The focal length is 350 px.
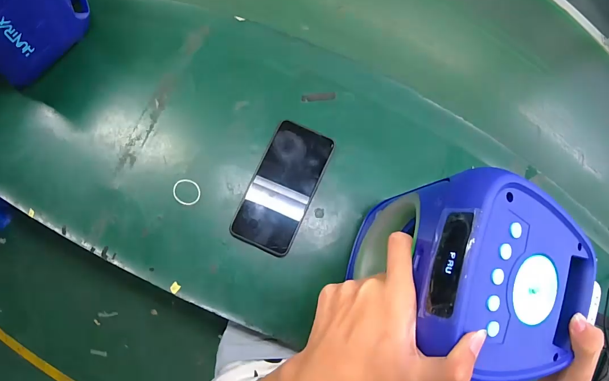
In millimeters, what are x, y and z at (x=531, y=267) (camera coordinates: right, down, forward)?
(167, 51, 213)

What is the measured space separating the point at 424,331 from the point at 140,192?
381mm

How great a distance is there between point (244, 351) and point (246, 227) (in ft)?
0.869

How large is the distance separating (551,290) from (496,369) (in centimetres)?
7.8

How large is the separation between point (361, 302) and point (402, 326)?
0.113 ft

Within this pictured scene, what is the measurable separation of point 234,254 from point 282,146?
149 mm

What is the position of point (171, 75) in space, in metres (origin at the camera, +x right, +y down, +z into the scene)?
(-0.191, -0.172, 0.462)

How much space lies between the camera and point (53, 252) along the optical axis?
3.519ft

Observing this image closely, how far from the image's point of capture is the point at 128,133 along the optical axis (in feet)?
1.450

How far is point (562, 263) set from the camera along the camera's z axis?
0.220m

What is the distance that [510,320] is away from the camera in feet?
0.666

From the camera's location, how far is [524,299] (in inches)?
8.21

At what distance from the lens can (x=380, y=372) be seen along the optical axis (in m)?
0.207

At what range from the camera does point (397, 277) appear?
0.235m

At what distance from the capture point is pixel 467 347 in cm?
17.8

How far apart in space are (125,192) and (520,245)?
17.67 inches

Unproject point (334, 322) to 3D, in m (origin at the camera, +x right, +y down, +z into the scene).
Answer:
(0.022, 0.095, 0.240)

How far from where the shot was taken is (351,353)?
0.219 metres
